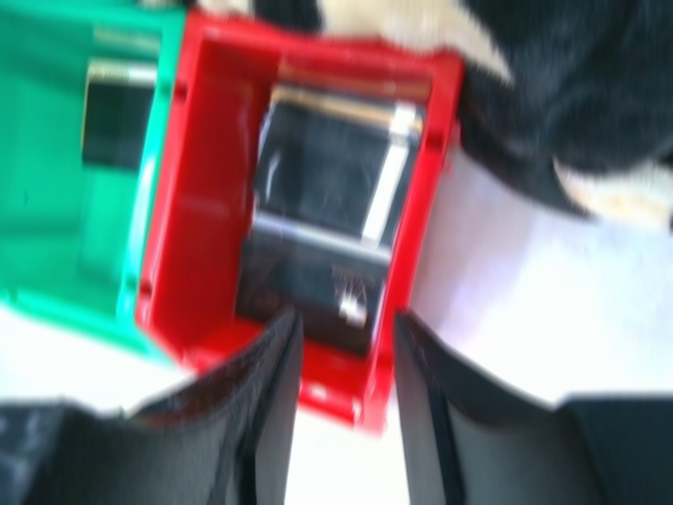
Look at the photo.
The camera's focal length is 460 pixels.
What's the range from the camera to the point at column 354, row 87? Looks like 22.6 centimetres.
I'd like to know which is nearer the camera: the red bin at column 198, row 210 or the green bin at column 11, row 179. I'd say the red bin.
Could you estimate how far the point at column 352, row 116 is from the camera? About 23.7 centimetres from the camera.
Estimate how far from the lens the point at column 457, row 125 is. The depth is 20.2 centimetres.
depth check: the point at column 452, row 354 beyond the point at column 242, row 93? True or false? false
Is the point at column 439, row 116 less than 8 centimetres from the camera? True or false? false
